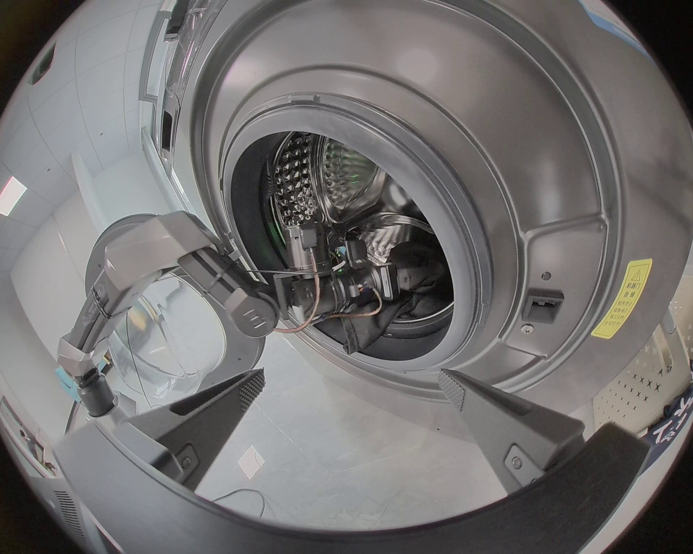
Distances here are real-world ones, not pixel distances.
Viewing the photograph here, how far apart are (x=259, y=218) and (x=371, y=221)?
0.916 ft

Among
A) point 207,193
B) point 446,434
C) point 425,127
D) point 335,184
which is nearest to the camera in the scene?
point 425,127

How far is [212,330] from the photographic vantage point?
1.077 feet

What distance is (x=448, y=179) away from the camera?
0.069m

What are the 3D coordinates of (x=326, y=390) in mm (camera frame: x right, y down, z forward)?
(-64, 362, 535)

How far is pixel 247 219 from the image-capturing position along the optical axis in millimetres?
243

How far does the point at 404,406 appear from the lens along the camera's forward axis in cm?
31.1

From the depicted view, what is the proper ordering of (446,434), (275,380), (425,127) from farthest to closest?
(275,380), (446,434), (425,127)

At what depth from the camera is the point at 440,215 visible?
80 mm

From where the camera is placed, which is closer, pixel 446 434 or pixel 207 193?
pixel 207 193

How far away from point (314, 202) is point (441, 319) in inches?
16.76

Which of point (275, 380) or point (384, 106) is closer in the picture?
point (384, 106)

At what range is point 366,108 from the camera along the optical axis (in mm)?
68

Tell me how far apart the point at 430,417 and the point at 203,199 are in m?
0.549

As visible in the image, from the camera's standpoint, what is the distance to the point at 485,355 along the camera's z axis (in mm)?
125

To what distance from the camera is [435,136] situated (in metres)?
0.062

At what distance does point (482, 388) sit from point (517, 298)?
0.190ft

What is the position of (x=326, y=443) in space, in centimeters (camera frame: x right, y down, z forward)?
(-5.3, 45.1, 39.8)

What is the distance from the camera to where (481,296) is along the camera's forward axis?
9.1cm

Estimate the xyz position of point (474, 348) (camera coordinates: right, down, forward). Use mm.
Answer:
(100, 57, 124)

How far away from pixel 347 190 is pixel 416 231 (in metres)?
0.198

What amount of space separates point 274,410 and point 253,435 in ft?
0.377

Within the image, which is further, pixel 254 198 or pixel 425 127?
pixel 254 198
